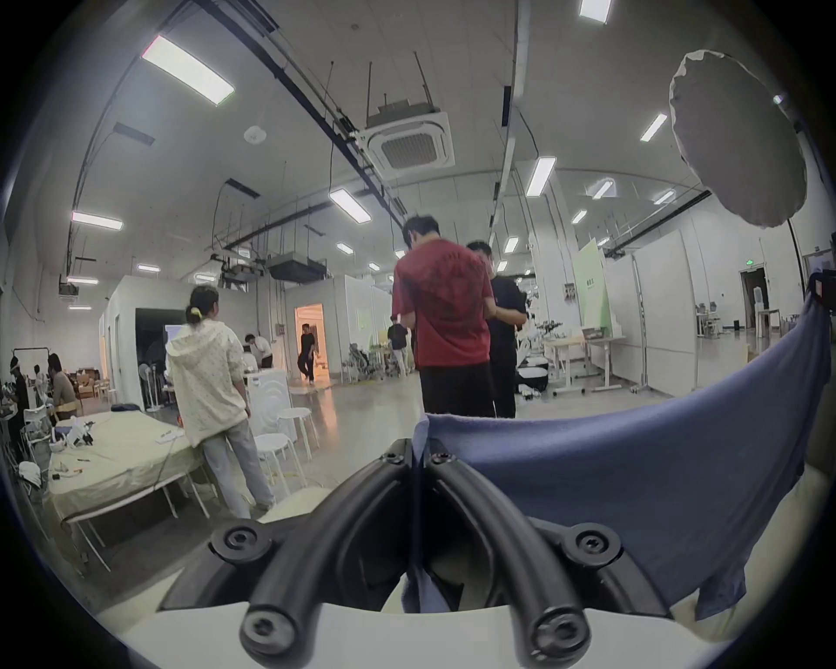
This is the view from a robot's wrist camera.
the shirt at (442, 282) est. width (cm)	41.3
range to the shirt at (442, 282) (cm)	102.8
